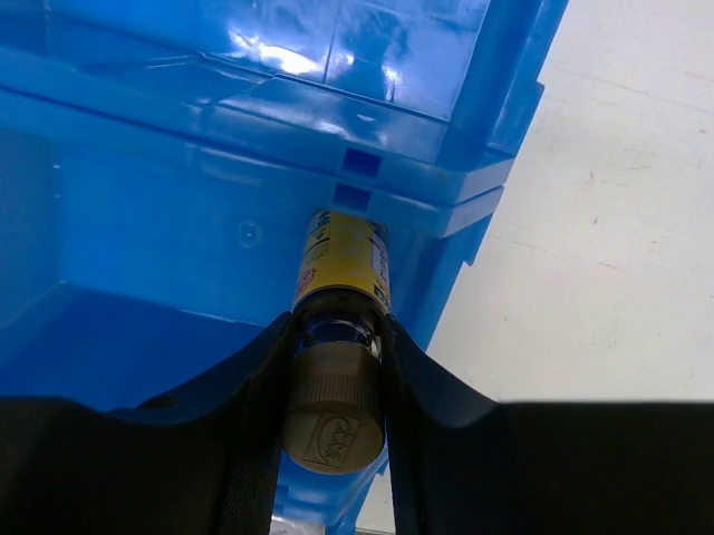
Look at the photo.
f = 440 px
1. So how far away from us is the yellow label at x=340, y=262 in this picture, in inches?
The depth is 6 in.
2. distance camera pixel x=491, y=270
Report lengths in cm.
The camera is 27 cm from pixel x=491, y=270.
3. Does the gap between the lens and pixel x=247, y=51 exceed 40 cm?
no
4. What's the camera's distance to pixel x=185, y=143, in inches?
5 in.
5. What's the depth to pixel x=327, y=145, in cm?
I'd say 13 cm.
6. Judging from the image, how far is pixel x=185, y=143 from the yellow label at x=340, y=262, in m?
Looks like 0.07 m.
